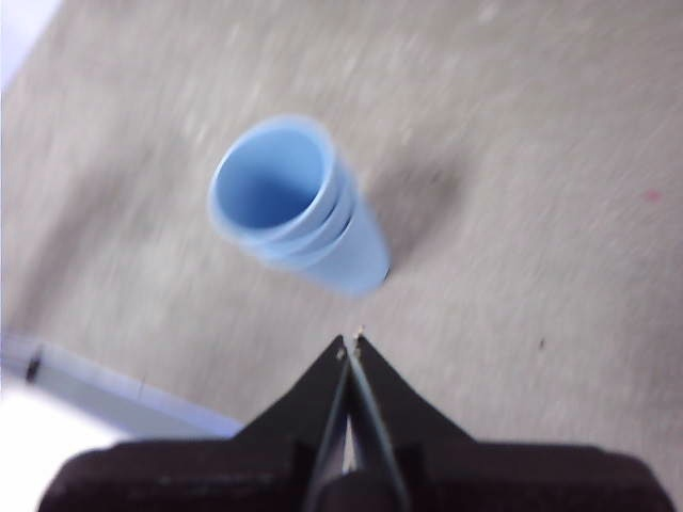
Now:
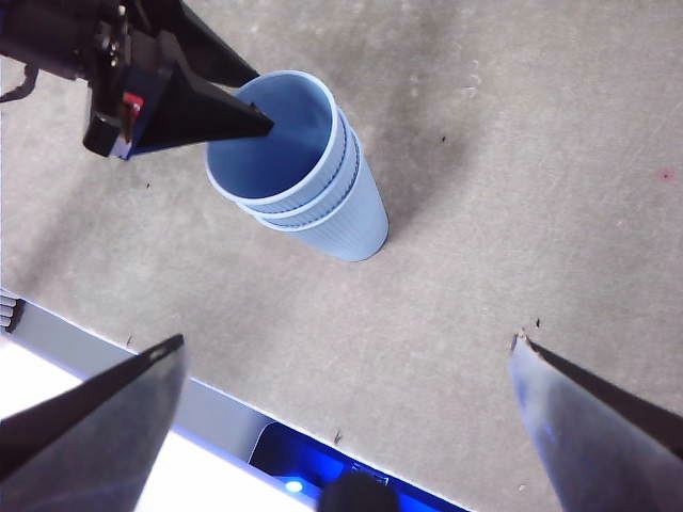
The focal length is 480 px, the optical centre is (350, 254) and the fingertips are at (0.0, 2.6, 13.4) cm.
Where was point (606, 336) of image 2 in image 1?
[609, 352]
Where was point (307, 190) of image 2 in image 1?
[308, 224]
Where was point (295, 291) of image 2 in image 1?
[303, 328]
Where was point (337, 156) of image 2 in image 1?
[334, 192]
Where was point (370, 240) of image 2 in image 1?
[373, 274]
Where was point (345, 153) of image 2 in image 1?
[341, 189]
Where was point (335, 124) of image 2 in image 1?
[329, 163]
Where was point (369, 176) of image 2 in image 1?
[368, 212]
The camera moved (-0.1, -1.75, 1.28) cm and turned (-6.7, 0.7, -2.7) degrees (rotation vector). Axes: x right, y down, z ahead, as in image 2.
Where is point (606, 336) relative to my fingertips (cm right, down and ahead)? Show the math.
Same point in image 1: (609, 352)
Lens distortion: small
Corrected for the turn = (609, 352) rotated by (6.7, -0.7, 2.7) degrees = (593, 306)
Parallax in y = 306 - 336 = -30 px
Pixels from centre = 306 - 254 = 52 px
Depth = (focal length · move down - pixels from centre · move ahead) / parallax = (480 · (-1.75) - 52 · 1.28) / (-30) = (-840 - 66.56) / (-30) = -906.56 / (-30) = 30.2 cm
Right of the camera = (x - centre x) · depth / focal length = (606 - 350) · 30.2 / 480 = 16.1 cm
Down from the camera = (y - centre y) · depth / focal length = (336 - 254) · 30.2 / 480 = 5.2 cm
From the fingertips = (right, down, depth) - fingertips = (16.1, 5.2, 30.2) - (0.0, 2.6, 13.4) = (16.1, 2.6, 16.8) cm
Is that point where the fingertips would close? no
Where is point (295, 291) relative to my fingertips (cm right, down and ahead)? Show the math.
Same point in image 1: (303, 328)
Lens distortion: small
Corrected for the turn = (303, 328) rotated by (6.7, -0.7, 2.7) degrees = (296, 269)
Parallax in y = 269 - 291 = -22 px
Pixels from centre = 269 - 254 = 15 px
Depth = (focal length · move down - pixels from centre · move ahead) / parallax = (480 · (-1.75) - 15 · 1.28) / (-22) = (-840 - 19.2) / (-22) = -859.2 / (-22) = 39.1 cm
Right of the camera = (x - centre x) · depth / focal length = (295 - 350) · 39.1 / 480 = -4.5 cm
Down from the camera = (y - centre y) · depth / focal length = (291 - 254) · 39.1 / 480 = 3.0 cm
From the fingertips = (right, down, depth) - fingertips = (-4.5, 3.0, 39.1) - (0.0, 2.6, 13.4) = (-4.5, 0.4, 25.7) cm
Is that point where the fingertips would close? no
